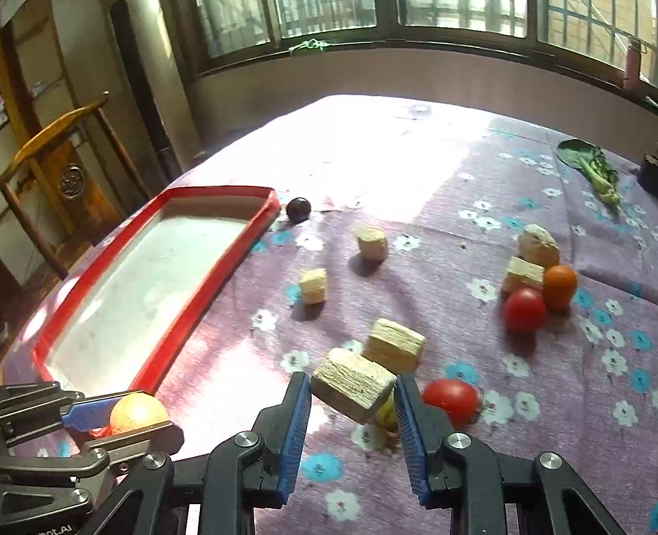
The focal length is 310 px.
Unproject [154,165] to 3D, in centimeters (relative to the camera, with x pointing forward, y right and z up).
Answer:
(175.6, -115.4, 69.5)

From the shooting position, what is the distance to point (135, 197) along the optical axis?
1790 millimetres

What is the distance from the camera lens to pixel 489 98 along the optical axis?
0.969 metres

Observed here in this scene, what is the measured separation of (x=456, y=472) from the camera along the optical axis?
6.4cm

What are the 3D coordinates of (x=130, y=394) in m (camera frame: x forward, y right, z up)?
(0.131, -0.107, -0.064)

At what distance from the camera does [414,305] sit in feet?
0.745

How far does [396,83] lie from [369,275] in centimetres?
121.5

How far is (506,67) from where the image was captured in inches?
33.38

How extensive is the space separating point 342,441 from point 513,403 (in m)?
0.112

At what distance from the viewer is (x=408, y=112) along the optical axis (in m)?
0.559

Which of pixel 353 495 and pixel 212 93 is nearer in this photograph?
pixel 353 495

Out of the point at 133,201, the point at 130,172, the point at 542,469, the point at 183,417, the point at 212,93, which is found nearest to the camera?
the point at 542,469

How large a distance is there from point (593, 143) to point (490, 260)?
113.9 cm

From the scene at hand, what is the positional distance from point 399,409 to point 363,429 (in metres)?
0.082

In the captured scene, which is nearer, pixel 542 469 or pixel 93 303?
pixel 542 469

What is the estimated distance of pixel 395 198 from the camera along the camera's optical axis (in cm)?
33.5

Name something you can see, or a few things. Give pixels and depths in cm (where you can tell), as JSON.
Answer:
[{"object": "wooden chair", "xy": [53, 165]}, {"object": "flowered purple tablecloth", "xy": [605, 419]}, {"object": "dark plum", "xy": [298, 208], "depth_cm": 32.2}, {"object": "red tomato", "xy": [450, 398], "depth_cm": 14.9}]

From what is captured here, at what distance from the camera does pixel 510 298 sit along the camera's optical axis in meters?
0.192
